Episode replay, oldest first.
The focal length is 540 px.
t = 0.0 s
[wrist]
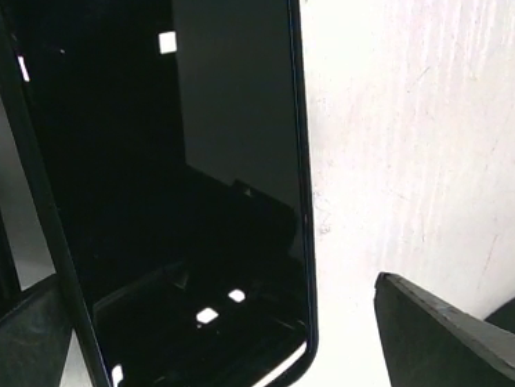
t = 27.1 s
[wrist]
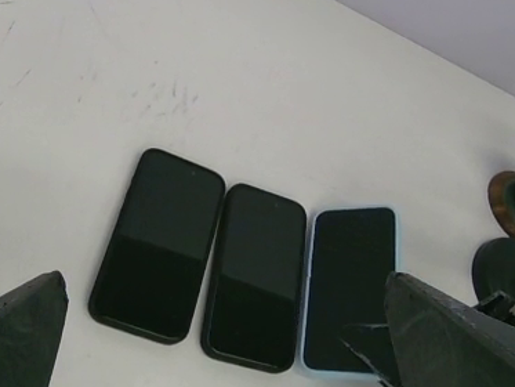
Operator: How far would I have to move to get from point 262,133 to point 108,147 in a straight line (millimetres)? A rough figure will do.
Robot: Around 149 mm.
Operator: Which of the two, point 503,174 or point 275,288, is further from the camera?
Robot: Point 503,174.
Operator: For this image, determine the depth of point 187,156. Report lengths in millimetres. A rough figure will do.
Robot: Around 466 mm.
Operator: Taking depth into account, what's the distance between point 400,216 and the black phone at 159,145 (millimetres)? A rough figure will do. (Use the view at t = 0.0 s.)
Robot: Around 95 mm.
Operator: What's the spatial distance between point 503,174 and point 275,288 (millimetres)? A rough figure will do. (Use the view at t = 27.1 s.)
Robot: Around 346 mm.
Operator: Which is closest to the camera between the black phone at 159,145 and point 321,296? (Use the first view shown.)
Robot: The black phone at 159,145.
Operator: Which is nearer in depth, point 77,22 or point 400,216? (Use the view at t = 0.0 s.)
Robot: Point 77,22.
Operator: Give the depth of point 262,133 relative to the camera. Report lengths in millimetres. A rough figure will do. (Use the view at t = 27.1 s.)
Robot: Around 514 mm.
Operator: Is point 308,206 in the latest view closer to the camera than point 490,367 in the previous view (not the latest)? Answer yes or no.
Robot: No.
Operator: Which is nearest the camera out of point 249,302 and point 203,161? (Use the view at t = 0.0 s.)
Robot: Point 203,161.
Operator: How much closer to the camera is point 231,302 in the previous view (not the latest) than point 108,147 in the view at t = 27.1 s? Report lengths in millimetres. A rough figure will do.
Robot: 275 mm.
